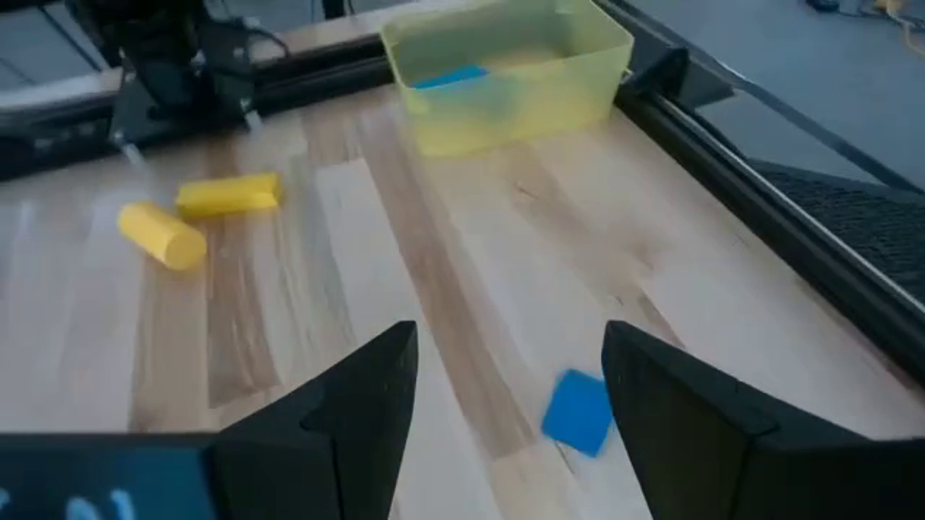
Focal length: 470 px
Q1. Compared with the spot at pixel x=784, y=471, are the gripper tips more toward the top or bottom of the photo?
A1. top

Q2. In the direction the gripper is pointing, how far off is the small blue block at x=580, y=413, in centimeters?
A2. approximately 9.4 cm

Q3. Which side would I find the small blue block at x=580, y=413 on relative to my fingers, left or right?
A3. right

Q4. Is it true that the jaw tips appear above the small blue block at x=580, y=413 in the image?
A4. yes

